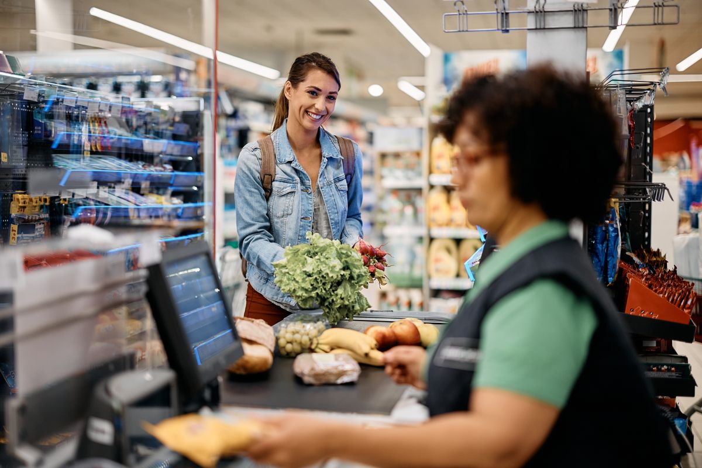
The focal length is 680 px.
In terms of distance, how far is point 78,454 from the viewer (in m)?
1.08

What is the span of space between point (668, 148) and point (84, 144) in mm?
23876

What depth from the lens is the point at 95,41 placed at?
556 centimetres

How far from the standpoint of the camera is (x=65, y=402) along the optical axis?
1115 millimetres

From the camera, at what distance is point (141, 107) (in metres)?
4.67

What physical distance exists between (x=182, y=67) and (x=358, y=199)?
291 centimetres

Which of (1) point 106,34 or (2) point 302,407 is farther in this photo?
(1) point 106,34

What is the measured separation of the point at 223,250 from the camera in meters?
5.95

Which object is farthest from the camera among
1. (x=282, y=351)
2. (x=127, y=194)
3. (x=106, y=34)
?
(x=106, y=34)

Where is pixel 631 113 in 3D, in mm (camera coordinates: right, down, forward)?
(1228, -529, 2955)

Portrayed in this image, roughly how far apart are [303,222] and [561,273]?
1796 mm

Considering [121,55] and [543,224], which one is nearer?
[543,224]

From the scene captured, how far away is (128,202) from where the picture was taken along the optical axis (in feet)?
14.6

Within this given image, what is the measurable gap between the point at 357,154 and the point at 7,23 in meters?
3.65

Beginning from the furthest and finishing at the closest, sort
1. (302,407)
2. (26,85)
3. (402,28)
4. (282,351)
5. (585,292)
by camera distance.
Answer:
(402,28) > (26,85) > (282,351) > (302,407) > (585,292)

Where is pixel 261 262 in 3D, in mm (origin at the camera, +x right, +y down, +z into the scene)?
(-336, 108, 2529)

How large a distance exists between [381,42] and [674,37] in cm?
557

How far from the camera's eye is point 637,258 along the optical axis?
3.08 meters

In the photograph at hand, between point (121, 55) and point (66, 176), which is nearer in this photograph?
point (66, 176)

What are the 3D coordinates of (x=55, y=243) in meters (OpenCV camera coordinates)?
(-0.49, 0.02, 1.12)

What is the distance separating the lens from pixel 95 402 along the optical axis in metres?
1.09

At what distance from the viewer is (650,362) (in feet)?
8.32

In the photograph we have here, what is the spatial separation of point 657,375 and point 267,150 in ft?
5.67
